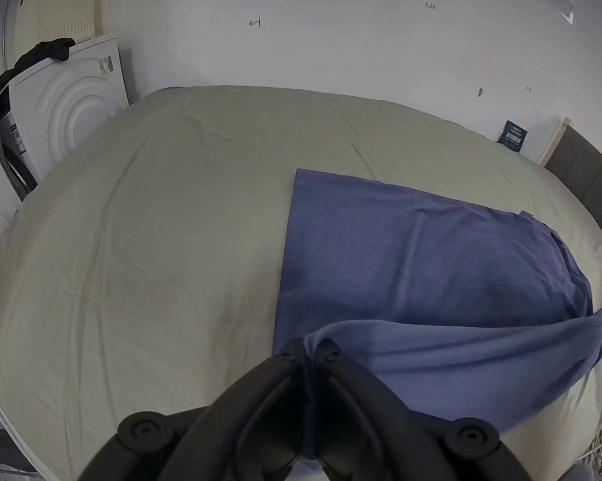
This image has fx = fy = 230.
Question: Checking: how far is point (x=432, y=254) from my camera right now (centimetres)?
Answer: 25.1

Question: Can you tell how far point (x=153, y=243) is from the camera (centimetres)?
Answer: 23.9

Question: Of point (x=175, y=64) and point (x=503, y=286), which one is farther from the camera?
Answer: point (x=175, y=64)

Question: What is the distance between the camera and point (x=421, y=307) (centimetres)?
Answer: 20.7

